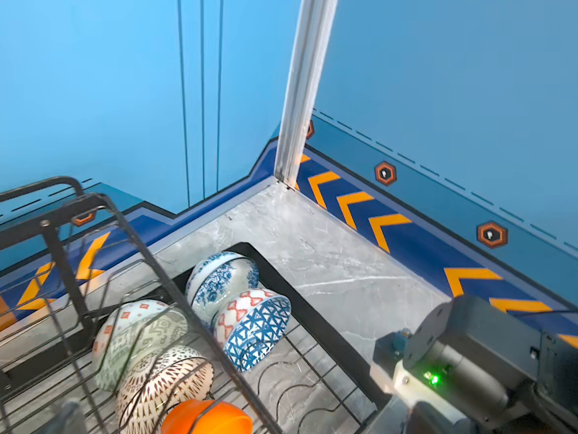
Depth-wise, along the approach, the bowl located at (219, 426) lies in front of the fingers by 15 cm.
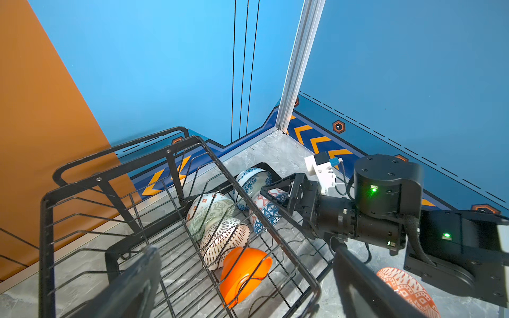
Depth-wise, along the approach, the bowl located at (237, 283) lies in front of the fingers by 12 cm.
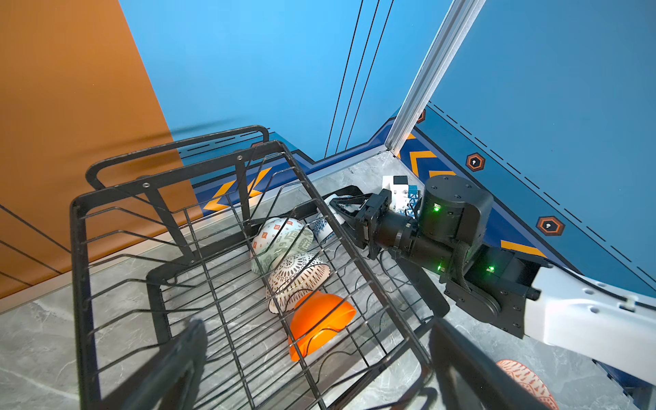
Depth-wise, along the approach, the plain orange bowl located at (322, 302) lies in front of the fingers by 19 cm.
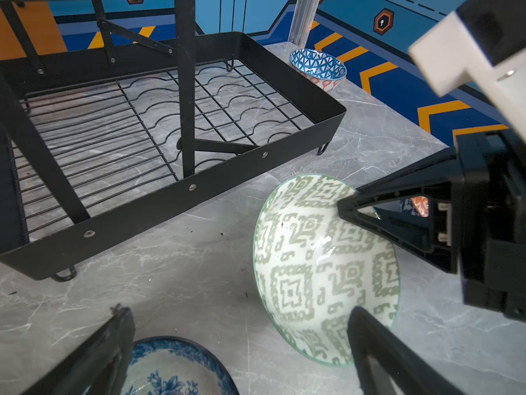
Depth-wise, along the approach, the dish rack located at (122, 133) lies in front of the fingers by 27 cm.
